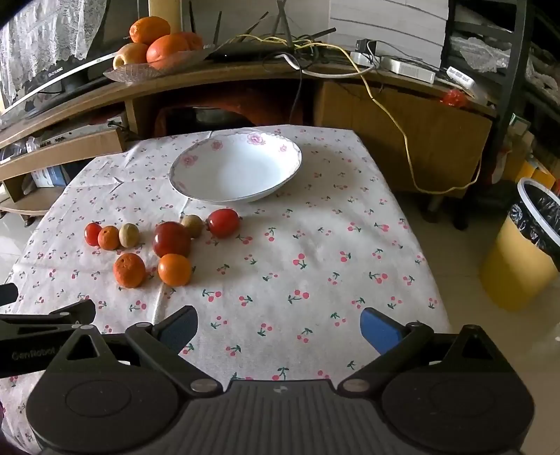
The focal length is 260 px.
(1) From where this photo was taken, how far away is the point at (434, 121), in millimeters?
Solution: It's roughly 457 millimeters from the lens.
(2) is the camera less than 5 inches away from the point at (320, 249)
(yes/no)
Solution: no
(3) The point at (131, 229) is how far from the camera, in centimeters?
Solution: I'd estimate 27.0 centimeters.
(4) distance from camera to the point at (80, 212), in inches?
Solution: 12.7 inches.
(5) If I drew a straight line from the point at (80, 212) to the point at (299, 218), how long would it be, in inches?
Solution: ~13.6 inches
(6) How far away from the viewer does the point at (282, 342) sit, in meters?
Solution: The depth is 0.204 meters.
